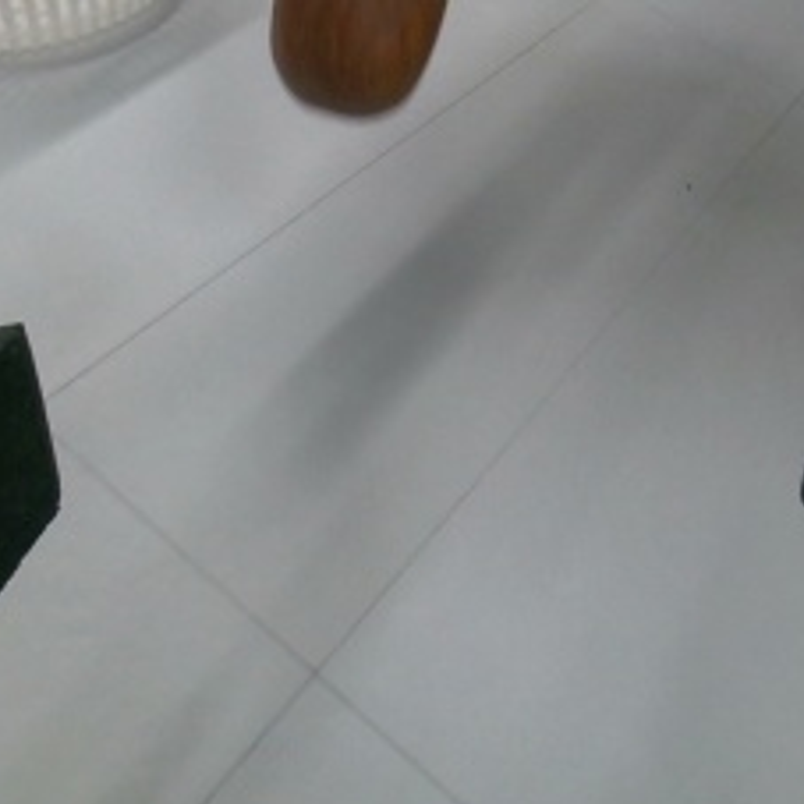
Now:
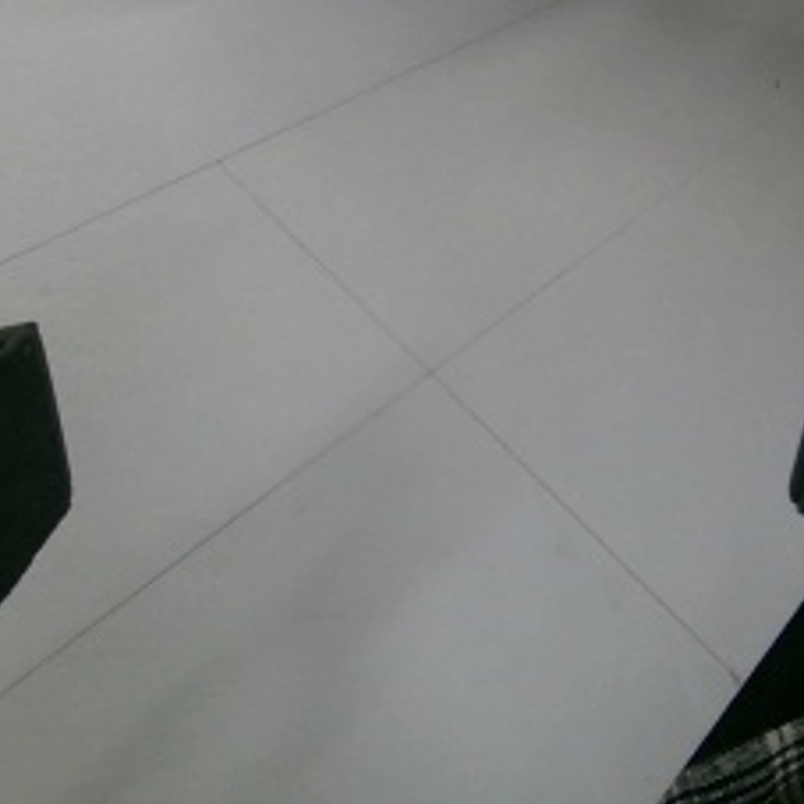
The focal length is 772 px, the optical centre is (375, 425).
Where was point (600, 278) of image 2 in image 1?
[512, 487]
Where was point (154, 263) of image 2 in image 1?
out of view
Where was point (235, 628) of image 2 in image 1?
out of view
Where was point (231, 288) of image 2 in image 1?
[56, 599]
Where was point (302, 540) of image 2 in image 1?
out of view
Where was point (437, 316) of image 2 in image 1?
[319, 586]
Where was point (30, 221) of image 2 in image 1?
out of view
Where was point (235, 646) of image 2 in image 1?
out of view
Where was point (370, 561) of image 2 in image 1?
out of view
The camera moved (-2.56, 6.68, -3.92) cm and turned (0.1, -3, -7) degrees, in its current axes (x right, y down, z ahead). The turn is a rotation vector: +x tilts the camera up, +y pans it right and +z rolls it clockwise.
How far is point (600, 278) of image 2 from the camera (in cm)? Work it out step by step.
Match in image 1: (512, 487)
Lens distortion: small
With the camera's turn undone = (512, 487) rotated by (-0.1, 3, 7) degrees = (545, 508)
Parallax in y = 508 - 278 = 230 px
Pixels from centre = 508 - 425 = 83 px
Depth = (focal length * move down - pixels from centre * move ahead) / parallax = (772 * 6.68 - 83 * (-3.92)) / 230 = (5156.96 - (-325.36)) / 230 = 5482.32 / 230 = 23.8 cm
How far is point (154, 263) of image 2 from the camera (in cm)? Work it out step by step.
Match in image 1: out of view, so can't triangulate
Depth ~ 20.8 cm
